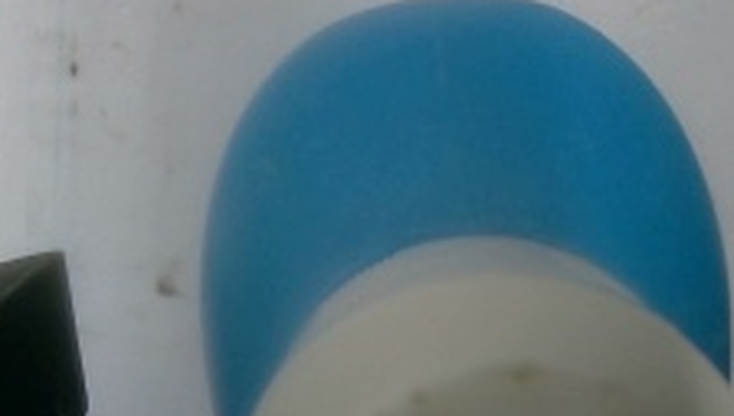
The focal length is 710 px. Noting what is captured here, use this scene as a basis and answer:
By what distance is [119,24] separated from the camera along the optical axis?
22.4cm

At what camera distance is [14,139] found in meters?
0.232

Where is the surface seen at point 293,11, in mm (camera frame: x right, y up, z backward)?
(-23, 60, -221)

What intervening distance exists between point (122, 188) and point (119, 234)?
15mm

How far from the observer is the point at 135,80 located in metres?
0.227

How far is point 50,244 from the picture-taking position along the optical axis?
9.34 inches

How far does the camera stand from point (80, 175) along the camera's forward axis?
0.233m

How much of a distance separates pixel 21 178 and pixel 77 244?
2.8 centimetres

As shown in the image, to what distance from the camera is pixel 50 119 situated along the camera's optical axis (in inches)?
9.08

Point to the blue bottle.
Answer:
(466, 155)

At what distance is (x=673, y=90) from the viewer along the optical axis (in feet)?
0.714

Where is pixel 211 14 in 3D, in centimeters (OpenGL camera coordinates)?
(-4.8, 5.9, -22.2)

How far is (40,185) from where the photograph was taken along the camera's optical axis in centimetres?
23.4

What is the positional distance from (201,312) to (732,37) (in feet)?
0.604
